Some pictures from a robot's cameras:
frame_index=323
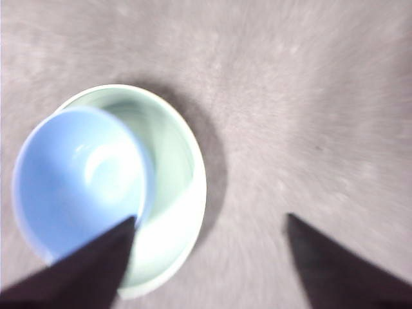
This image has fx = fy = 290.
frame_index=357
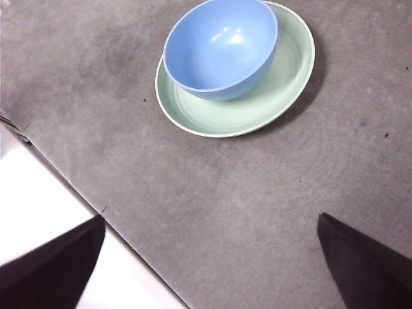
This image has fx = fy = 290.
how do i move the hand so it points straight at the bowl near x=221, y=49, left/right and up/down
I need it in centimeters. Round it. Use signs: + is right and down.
+1, -6
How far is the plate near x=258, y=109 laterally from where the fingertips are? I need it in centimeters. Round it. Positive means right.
+6
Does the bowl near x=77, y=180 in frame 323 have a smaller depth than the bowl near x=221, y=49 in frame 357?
Yes.
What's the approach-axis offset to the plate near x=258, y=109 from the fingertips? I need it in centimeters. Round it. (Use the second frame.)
23
